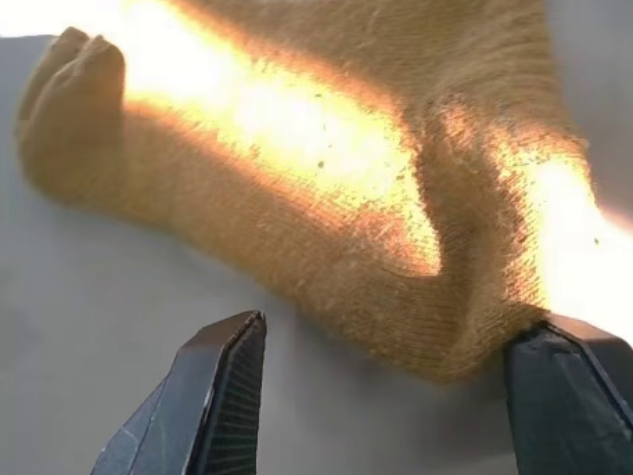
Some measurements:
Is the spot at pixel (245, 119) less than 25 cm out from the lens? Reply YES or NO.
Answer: YES
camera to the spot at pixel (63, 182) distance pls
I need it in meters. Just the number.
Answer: 0.152
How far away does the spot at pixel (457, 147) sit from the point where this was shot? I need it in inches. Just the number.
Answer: 3.9
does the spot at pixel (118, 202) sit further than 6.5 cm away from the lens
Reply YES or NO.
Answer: YES
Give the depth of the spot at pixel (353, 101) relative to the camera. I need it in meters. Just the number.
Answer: 0.122
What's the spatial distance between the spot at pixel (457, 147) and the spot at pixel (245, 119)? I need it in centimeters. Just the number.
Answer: 5.4
